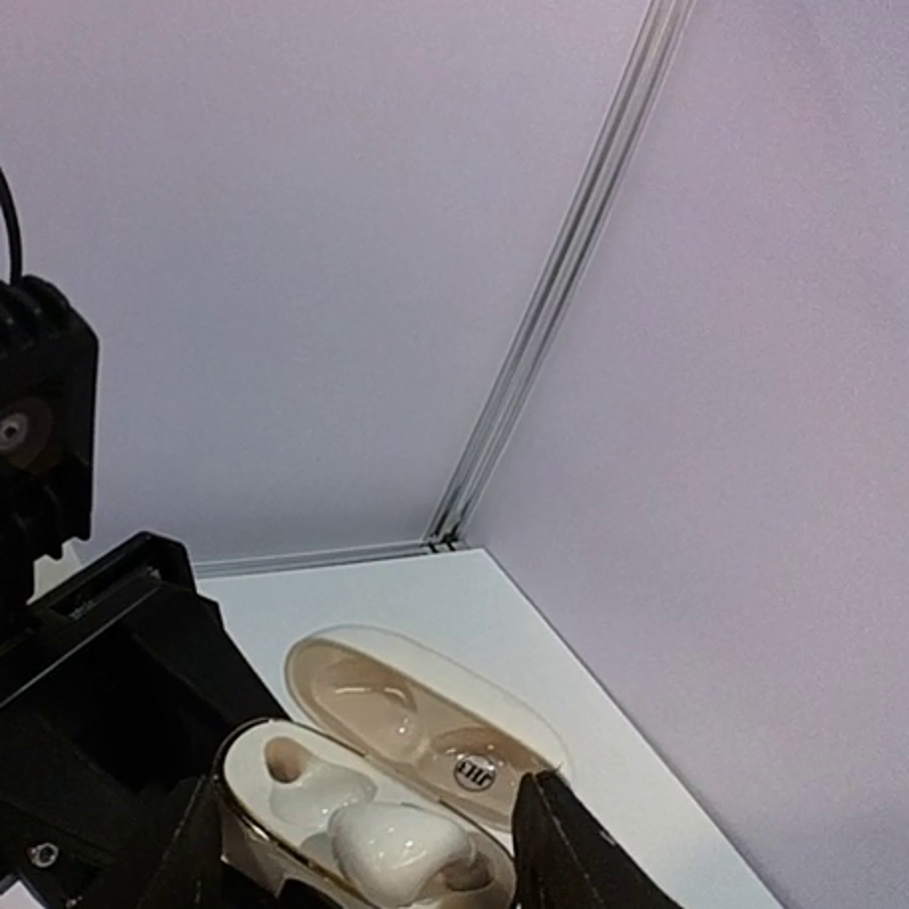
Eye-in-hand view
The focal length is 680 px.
Prompt: remaining fingertip advance to the white charging case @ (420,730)? Reply in plain English.
Response: Roughly 1.5 centimeters.

Prompt: How far must the end effector travel sideways and vertically to aim directly at the white charging case? Reply in plain English.
Response: Correction is 0.9 centimeters right and 0.1 centimeters up.

Prompt: How much left-right adjustment before the fingers are lined up with the white earbud @ (392,848)? Reply in plain English.
Response: For the white earbud @ (392,848): 0.3 centimeters right.

